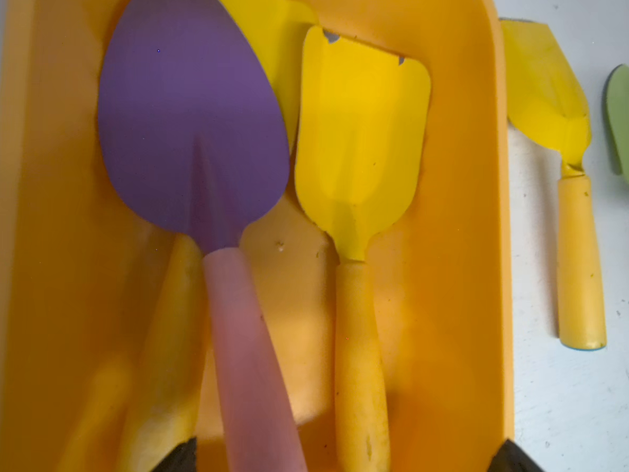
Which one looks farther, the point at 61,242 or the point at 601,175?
the point at 601,175

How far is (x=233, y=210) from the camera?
0.154 m

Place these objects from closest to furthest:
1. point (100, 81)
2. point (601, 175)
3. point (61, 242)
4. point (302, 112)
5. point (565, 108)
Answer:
point (61, 242) → point (100, 81) → point (302, 112) → point (565, 108) → point (601, 175)

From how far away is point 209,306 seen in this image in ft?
0.466

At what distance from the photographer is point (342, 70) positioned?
16.8 centimetres

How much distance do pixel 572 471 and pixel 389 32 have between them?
0.911ft

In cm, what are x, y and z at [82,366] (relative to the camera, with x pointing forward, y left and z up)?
(13.1, 8.0, -4.3)

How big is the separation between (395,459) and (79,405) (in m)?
0.136

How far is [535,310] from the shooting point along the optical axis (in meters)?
0.219

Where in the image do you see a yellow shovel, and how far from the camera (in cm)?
(361, 137), 17.6 cm

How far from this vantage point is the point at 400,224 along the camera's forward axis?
194 mm

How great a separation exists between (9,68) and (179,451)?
0.100 meters

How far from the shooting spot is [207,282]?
14.3cm

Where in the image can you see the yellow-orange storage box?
[466,219]

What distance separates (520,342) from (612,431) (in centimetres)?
10.4

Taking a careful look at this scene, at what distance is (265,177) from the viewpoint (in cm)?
16.0

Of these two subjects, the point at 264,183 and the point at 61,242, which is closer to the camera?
the point at 61,242

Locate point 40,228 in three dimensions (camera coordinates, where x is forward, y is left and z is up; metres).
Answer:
(0.106, 0.075, 0.002)

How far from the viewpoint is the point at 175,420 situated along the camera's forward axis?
0.130 meters
